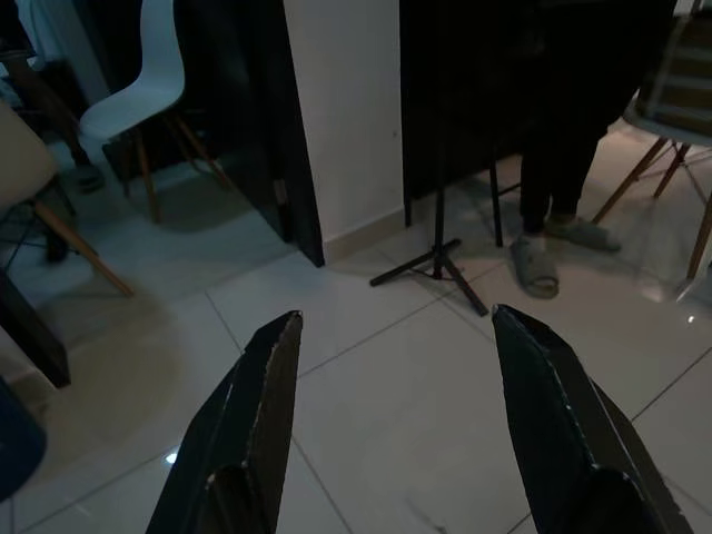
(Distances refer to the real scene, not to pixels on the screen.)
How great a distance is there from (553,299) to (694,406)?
1.307 feet

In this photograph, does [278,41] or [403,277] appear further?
[403,277]

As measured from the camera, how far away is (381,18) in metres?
1.125

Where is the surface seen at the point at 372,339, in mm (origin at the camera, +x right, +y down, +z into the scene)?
(25, 195, 1193)

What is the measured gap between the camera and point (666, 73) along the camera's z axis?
1154mm

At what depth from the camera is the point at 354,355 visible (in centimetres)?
115.6

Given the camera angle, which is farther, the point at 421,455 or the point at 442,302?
the point at 442,302

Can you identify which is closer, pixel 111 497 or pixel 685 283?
pixel 111 497

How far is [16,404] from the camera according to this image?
2.999 feet

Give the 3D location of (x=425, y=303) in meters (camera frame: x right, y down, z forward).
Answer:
(0.178, 0.107, 1.287)

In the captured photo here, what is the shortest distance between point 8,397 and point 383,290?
2.958 ft

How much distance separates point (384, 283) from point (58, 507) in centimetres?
92.6

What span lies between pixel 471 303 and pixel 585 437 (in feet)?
4.061

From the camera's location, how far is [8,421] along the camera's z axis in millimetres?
883

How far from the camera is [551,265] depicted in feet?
4.251

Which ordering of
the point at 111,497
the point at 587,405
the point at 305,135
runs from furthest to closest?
the point at 305,135 → the point at 111,497 → the point at 587,405

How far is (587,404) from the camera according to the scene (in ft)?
0.241

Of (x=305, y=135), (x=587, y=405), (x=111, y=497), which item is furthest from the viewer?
(x=305, y=135)

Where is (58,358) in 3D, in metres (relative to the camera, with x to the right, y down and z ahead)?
(-0.764, 0.235, 1.134)

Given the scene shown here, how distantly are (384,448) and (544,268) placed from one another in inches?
27.01

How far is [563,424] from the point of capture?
0.243 feet

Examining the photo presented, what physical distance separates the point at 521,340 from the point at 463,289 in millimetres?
1195

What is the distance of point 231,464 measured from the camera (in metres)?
0.066
